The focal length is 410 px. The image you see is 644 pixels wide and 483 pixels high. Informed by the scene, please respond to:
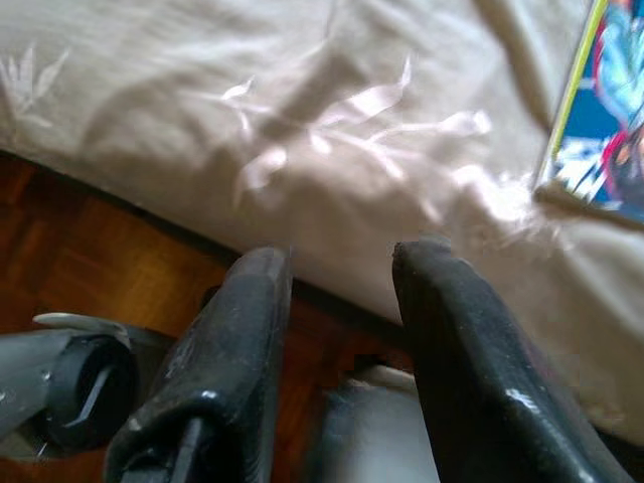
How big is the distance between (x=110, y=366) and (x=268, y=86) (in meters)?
0.295

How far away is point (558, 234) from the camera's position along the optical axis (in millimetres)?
238

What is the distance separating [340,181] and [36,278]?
2.748 ft

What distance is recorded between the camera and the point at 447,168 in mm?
247

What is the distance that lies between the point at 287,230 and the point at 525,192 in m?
0.154

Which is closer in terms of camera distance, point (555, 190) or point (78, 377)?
point (555, 190)

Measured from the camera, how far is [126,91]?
0.274 meters

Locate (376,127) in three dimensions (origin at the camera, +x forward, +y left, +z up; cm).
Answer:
(25.4, -3.8, 7.0)

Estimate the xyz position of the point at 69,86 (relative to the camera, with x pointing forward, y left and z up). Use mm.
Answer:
(283, 175, 107)

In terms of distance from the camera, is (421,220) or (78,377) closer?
(421,220)

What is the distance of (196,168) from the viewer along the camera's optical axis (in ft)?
0.891

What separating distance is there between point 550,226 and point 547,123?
0.066 m

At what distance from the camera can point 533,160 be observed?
0.244m

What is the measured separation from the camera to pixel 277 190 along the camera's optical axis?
262mm

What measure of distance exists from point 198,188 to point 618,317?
28.2 centimetres

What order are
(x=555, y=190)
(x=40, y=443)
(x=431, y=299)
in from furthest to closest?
(x=40, y=443), (x=555, y=190), (x=431, y=299)

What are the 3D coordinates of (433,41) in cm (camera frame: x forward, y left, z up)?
(25.8, -7.5, 12.7)

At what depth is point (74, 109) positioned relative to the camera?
0.285 metres

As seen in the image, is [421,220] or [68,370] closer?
[421,220]

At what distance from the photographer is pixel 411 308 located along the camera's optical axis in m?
0.088

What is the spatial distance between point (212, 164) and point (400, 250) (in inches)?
7.76

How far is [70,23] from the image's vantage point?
282 mm

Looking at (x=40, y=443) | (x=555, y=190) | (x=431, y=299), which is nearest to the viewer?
(x=431, y=299)
